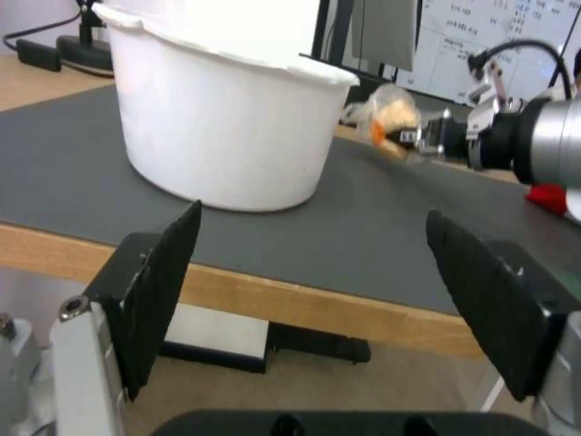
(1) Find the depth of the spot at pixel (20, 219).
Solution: About 187 mm.
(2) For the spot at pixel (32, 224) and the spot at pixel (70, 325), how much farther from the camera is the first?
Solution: About 117 mm.
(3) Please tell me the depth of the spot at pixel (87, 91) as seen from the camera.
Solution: About 415 mm.
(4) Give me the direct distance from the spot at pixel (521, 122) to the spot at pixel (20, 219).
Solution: About 447 mm.
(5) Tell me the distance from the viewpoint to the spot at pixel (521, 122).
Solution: About 312 mm.
